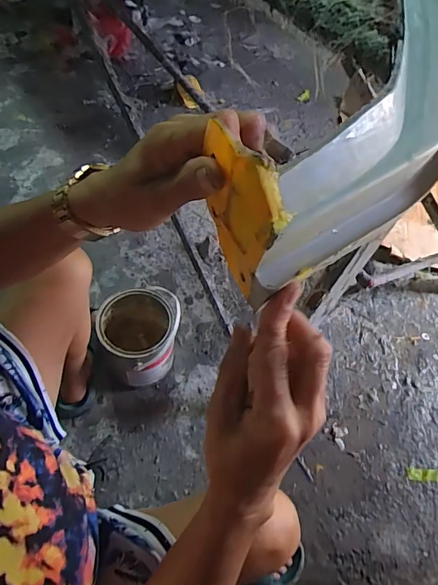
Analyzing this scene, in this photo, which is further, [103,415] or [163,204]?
[103,415]

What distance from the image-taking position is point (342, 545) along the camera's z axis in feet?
2.92

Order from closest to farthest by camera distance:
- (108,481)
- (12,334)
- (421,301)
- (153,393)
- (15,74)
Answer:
(12,334) → (108,481) → (153,393) → (421,301) → (15,74)

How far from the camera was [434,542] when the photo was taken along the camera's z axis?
90.4cm

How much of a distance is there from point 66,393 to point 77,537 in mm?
526

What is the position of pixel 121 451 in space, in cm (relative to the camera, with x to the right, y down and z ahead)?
(-22.0, 35.9, 95.2)

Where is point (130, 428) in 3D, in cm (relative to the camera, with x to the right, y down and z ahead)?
(-20.6, 31.5, 98.1)

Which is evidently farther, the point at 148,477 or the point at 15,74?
the point at 15,74

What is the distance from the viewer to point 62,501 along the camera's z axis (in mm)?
446

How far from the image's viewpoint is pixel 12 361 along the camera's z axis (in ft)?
1.96

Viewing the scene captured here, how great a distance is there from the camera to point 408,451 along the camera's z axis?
1.00 m

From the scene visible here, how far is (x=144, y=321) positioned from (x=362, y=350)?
58.1cm

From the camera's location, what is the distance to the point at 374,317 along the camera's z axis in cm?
118.3

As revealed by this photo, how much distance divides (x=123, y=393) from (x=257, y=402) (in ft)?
2.70

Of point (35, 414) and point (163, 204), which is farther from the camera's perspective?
point (35, 414)

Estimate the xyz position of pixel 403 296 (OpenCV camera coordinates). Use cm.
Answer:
(53.5, 1.1, 122.4)

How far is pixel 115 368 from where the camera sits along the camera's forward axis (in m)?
1.01

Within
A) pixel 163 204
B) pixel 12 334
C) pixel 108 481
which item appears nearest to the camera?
pixel 163 204

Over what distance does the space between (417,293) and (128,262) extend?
33.23 inches

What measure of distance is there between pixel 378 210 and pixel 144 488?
2.731ft

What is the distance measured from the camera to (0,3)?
6.165ft

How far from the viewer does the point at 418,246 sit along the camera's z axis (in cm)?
130.2

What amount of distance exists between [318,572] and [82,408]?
60.8 centimetres
